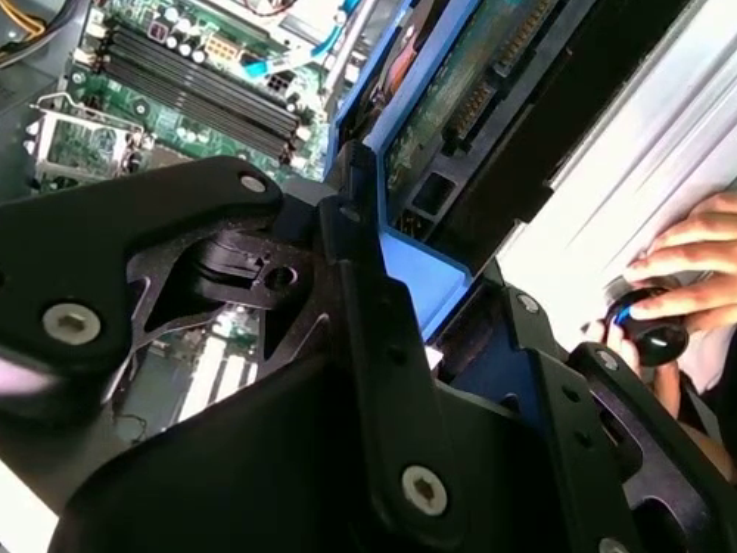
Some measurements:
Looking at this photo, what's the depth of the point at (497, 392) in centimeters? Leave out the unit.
11.1

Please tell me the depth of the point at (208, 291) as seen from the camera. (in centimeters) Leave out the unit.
10.6

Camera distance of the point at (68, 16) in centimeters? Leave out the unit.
35.2

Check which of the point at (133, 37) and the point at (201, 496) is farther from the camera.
point at (133, 37)

